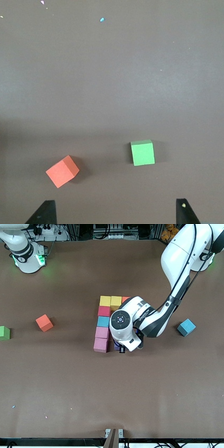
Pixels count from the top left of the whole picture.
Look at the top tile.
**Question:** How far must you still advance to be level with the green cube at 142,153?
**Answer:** About 0.395 m.

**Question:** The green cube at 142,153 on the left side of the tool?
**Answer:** No.

